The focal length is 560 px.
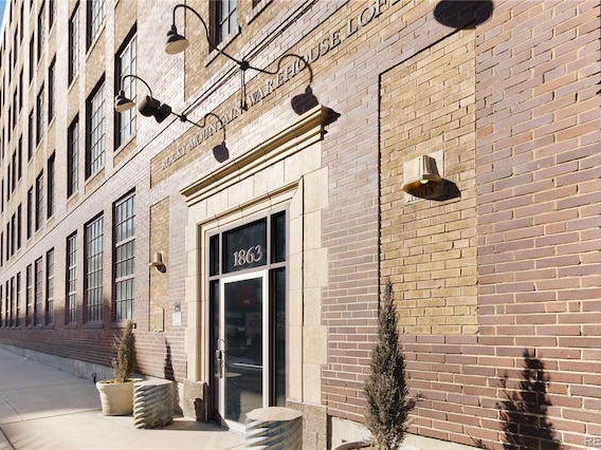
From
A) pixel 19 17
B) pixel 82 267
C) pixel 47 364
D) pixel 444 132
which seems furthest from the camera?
pixel 19 17

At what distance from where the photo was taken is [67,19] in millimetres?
18726

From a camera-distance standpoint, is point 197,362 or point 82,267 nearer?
point 197,362

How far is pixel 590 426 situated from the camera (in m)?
3.72

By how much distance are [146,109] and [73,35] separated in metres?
10.6

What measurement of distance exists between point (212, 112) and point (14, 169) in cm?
2437

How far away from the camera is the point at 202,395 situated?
871 cm

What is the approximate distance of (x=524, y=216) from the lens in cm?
426

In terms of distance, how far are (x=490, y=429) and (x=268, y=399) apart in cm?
346

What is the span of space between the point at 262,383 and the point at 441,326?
10.7 ft

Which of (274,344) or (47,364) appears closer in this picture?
(274,344)

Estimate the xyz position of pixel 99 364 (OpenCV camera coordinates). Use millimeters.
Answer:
(-4735, 3314, 13402)

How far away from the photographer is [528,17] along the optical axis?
4.42m

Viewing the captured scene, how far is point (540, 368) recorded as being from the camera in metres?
4.06

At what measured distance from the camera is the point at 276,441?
5367mm

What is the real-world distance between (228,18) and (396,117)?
4.74m

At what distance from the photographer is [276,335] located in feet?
23.9

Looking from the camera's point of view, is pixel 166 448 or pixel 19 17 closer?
pixel 166 448

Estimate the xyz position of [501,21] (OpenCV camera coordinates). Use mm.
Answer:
(1662, -1688, 4617)

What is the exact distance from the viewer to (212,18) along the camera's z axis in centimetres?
939

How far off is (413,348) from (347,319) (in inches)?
38.6

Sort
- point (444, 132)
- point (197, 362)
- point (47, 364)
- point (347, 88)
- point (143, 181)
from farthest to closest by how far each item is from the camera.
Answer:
point (47, 364) > point (143, 181) > point (197, 362) > point (347, 88) > point (444, 132)

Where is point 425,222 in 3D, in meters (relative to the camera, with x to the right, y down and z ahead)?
(1.14, -0.02, 5.09)
